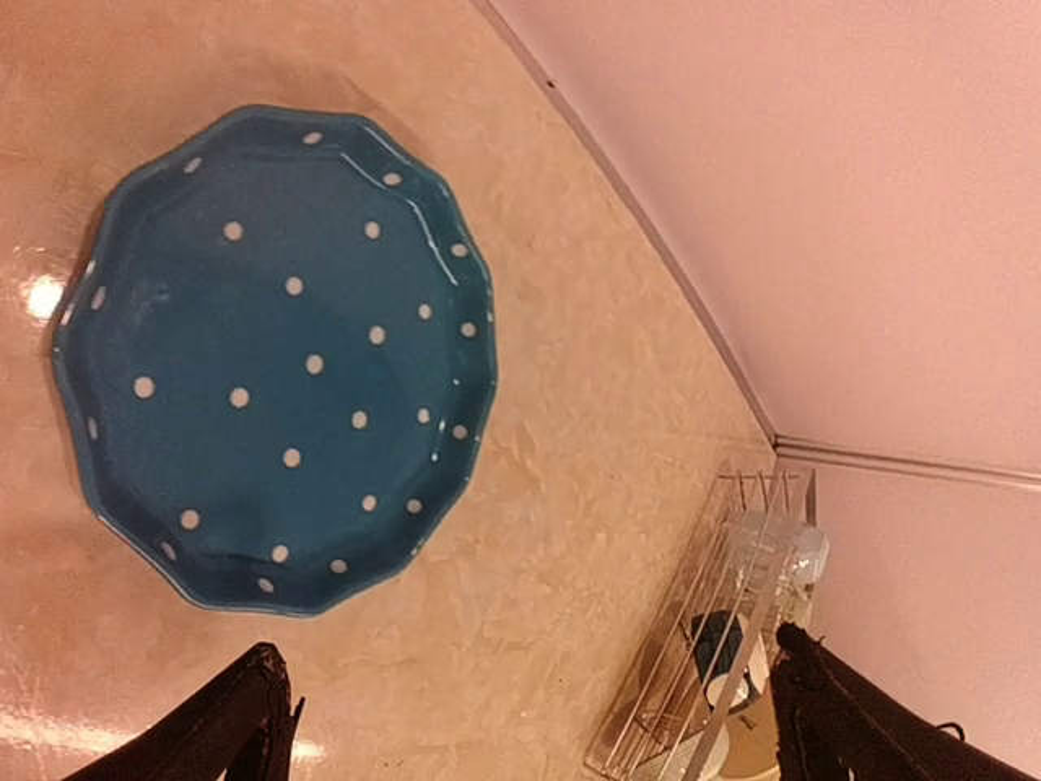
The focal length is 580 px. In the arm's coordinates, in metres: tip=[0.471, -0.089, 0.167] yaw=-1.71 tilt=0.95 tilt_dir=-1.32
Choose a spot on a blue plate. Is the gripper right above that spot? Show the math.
Blue plate: at (277, 340)
Where the gripper would land: (205, 504)
Gap right in the image ≈ 0.037 m
Gap up in the image ≈ 0.056 m
Image right, in the arm's axes = (cos(yaw), sin(yaw)) = (cos(-1.71), sin(-1.71)) = (-0.139, -0.990)
Image up, in the arm's axes = (-sin(yaw), cos(yaw)) = (0.990, -0.139)
Move = gap right * image right + gap up * image up = 0.037 * (-0.139, -0.990) + 0.056 * (0.990, -0.139) = (0.050, -0.044) m
Target = tip + move = (0.471, -0.089) + (0.050, -0.044) = (0.521, -0.133) m
Distance to move = sqrt(0.050^2 + (-0.044)^2) = 0.067 m
Lined up (within 0.02 m)? 0.067 >= 0.02, so no
